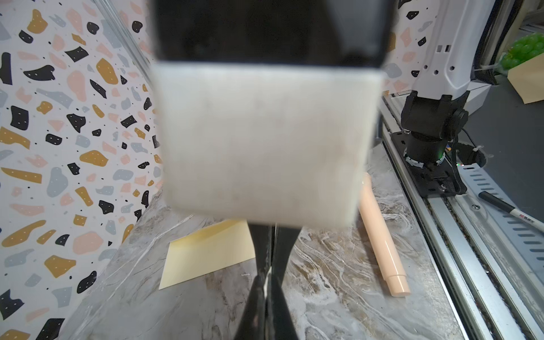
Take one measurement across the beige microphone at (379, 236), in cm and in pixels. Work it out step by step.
Physical size ≈ 3.1 cm
Opposite edges: (370, 240), (389, 233)
Apparent size = √((389 - 370)² + (240 - 233)²) = 20 px
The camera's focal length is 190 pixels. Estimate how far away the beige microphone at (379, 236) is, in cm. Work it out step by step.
Depth = focal length · physical size / apparent size = 190 · 3.1 / 20 = 29.4 cm
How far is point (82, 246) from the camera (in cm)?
47.3
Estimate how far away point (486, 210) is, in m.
0.317
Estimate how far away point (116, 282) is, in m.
0.443
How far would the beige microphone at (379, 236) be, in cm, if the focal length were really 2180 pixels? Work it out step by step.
Depth = focal length · physical size / apparent size = 2180 · 3.1 / 20 = 337.9 cm
